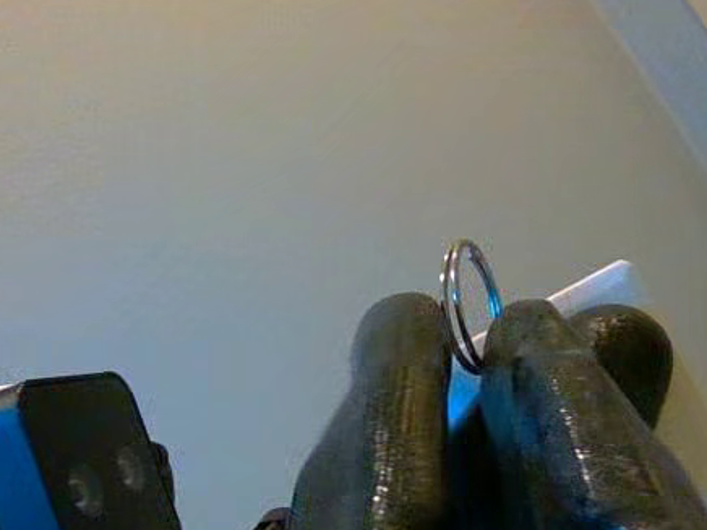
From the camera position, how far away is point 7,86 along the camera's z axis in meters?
0.680

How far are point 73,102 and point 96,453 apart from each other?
2.156 feet

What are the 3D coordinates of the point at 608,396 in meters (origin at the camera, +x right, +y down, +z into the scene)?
(0.027, 0.014, 0.067)

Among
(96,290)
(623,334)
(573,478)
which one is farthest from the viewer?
(96,290)

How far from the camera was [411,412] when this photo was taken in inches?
2.57

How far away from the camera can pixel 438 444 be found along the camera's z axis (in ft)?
0.207

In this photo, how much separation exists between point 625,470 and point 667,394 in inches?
1.93

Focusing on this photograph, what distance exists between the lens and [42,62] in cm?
70.3

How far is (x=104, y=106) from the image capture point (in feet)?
2.334

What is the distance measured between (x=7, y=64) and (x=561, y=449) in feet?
2.458

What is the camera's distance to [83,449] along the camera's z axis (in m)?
0.117

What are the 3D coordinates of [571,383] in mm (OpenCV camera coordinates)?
(24, 13, 69)

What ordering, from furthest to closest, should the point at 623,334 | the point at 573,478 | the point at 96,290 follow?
the point at 96,290 > the point at 623,334 > the point at 573,478

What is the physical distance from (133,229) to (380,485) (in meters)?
0.668

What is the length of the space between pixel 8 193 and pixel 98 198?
76 millimetres

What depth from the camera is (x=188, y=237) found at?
2.300ft

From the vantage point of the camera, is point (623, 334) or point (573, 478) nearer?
point (573, 478)

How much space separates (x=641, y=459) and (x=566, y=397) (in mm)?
10

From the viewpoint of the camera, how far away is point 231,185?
0.728 meters

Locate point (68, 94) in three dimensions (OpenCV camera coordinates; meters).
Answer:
(-0.286, -0.171, 0.703)

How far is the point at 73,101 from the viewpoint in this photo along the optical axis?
0.702 metres

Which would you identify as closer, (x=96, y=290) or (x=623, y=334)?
(x=623, y=334)

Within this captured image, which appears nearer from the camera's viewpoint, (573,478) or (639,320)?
(573,478)
